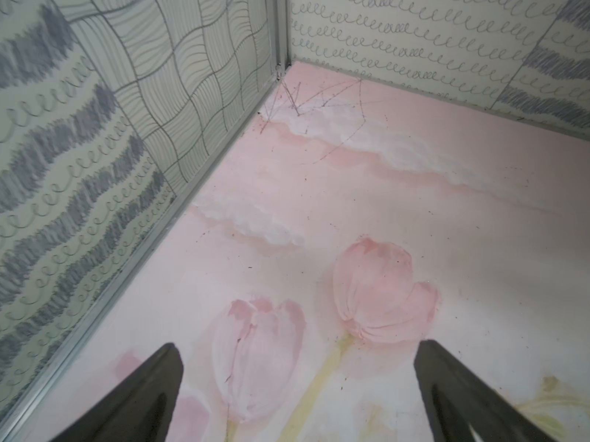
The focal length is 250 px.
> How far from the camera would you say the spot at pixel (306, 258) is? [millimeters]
~285 mm
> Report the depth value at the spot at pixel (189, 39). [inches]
~12.2 in
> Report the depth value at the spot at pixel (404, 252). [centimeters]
~28.6 cm
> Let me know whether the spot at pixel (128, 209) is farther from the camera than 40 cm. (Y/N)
N
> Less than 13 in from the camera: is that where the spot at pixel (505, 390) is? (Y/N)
Y
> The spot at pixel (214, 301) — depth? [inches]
~10.5 in
